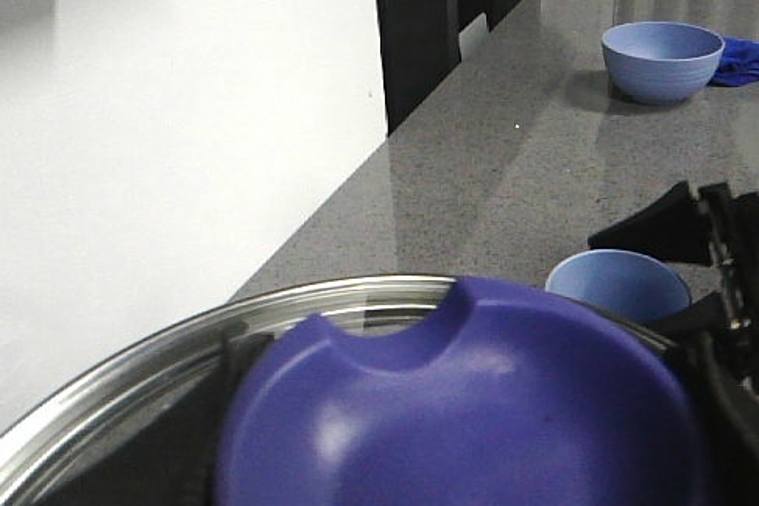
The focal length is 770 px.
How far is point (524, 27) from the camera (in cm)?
122.8
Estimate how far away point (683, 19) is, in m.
1.257
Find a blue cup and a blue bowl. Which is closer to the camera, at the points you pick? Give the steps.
Blue cup: pixel (627, 284), depth ~ 48.8 cm
Blue bowl: pixel (672, 73), depth ~ 89.0 cm
Compare the depths: 48.8 < 89.0
Answer: blue cup
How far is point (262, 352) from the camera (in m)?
0.094
